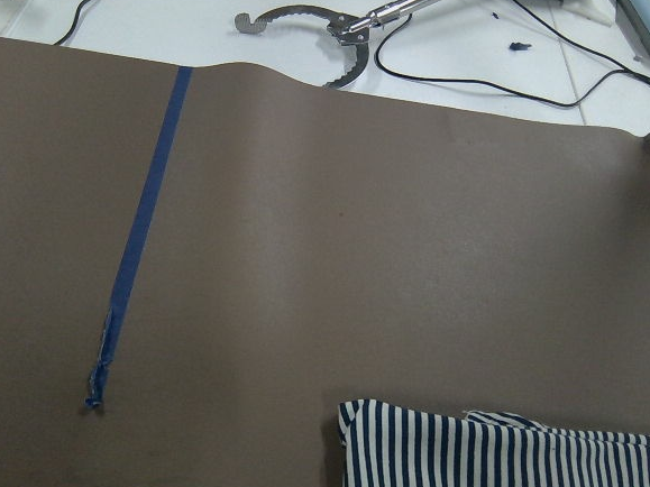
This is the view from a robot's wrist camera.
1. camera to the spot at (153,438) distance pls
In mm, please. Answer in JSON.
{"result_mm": 250}
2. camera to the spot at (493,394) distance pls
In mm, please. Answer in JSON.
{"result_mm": 293}
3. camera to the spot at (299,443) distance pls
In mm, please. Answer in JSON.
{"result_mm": 260}
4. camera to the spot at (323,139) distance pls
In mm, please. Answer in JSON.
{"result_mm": 374}
